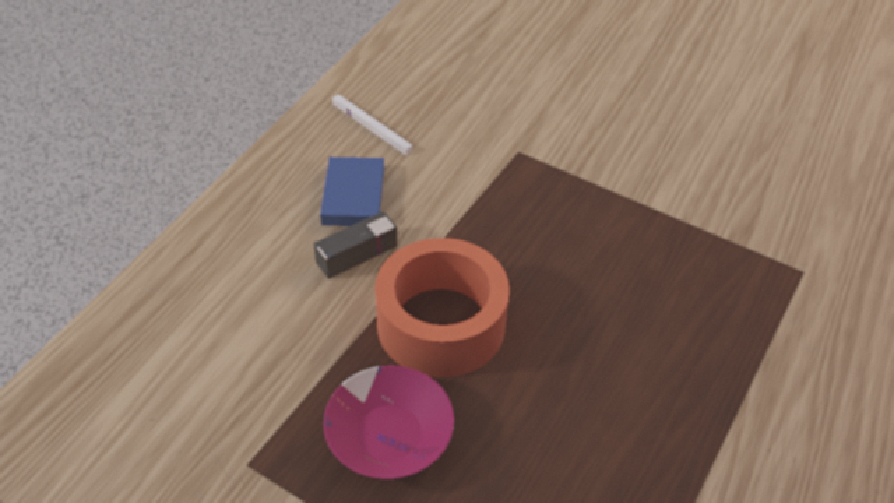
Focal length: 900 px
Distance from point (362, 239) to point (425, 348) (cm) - 13.3 centimetres
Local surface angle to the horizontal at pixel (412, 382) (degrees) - 40 degrees
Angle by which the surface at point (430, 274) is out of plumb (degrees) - 0 degrees
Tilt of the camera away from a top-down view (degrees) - 42 degrees
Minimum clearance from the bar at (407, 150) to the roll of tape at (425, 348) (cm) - 15.8 centimetres
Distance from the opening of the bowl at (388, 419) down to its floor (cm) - 1.8 centimetres
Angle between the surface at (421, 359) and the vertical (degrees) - 0 degrees
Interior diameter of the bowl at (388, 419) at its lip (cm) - 9.3 centimetres
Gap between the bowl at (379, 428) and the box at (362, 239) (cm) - 11.7 centimetres
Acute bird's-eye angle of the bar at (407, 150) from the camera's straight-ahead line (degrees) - 47 degrees
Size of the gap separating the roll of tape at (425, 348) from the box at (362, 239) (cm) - 4.1 centimetres
